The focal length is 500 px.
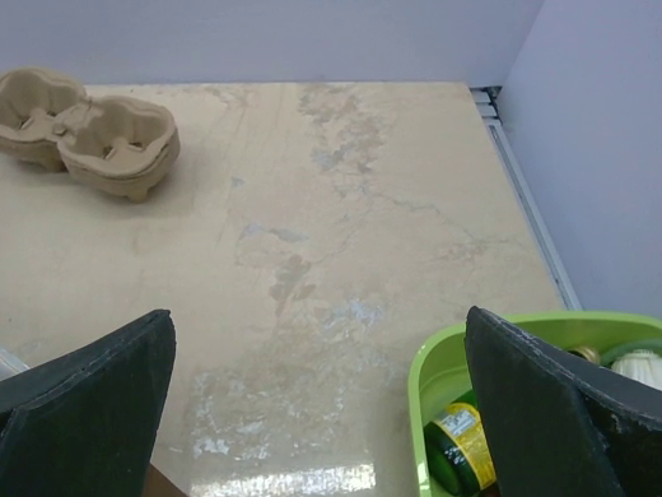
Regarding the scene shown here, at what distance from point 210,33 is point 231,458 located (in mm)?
498

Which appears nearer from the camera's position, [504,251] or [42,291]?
[42,291]

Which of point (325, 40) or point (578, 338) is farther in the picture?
point (325, 40)

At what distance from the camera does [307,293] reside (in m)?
0.52

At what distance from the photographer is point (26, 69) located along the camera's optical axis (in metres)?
0.55

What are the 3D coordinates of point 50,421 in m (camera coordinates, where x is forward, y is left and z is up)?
(0.080, 0.046, -0.028)

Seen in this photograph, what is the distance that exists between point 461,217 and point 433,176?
2.64 inches

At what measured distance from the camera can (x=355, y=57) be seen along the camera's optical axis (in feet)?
2.25

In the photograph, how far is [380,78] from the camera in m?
0.72

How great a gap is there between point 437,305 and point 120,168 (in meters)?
0.35

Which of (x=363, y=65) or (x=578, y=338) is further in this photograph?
(x=363, y=65)

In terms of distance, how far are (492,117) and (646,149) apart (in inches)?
10.43

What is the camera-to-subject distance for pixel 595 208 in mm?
570

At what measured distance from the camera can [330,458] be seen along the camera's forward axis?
1.404 ft

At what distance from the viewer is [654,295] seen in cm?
49.0

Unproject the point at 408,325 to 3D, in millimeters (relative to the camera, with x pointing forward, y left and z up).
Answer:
(507, -78, -78)

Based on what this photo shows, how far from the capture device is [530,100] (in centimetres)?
68.8

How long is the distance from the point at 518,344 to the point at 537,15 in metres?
0.69

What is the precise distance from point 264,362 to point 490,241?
29.4 cm

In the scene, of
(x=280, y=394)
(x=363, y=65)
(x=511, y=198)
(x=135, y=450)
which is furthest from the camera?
(x=363, y=65)

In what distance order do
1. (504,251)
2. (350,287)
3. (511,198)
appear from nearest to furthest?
(350,287), (504,251), (511,198)

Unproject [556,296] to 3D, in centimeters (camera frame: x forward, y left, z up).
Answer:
(54.7, -24.7, -5.2)

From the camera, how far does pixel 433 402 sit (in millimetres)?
455
